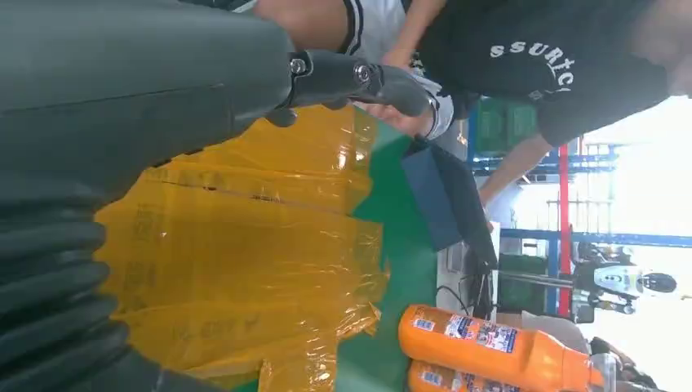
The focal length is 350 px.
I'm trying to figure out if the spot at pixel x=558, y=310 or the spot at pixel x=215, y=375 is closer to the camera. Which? the spot at pixel x=215, y=375
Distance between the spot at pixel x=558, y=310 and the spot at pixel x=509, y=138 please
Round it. 101 cm
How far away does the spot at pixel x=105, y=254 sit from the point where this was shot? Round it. 23 cm
